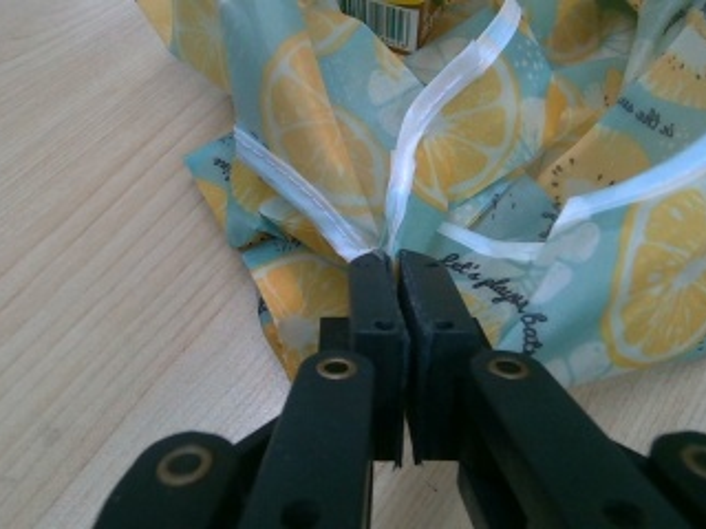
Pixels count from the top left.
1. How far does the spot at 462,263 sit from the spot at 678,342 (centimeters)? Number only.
5.4
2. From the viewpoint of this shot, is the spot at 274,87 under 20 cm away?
Yes.
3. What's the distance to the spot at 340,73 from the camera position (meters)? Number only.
0.147
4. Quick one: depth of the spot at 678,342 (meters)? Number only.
0.117
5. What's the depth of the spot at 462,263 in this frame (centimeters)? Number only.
12.6
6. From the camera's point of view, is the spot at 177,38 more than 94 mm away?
Yes.
